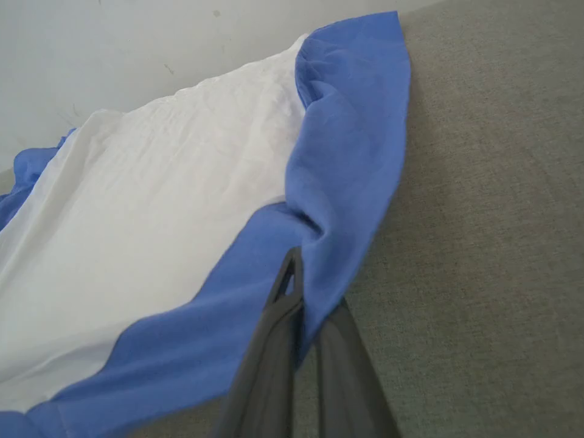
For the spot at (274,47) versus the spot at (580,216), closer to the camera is the spot at (580,216).
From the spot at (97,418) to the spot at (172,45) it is 52.1 cm.
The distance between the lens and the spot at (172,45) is 49.4 cm.
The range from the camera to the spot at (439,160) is 18.9 cm.
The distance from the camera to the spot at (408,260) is 16.4 cm.
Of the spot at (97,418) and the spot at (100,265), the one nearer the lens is the spot at (97,418).
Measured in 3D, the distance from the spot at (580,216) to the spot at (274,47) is 48.2 cm.
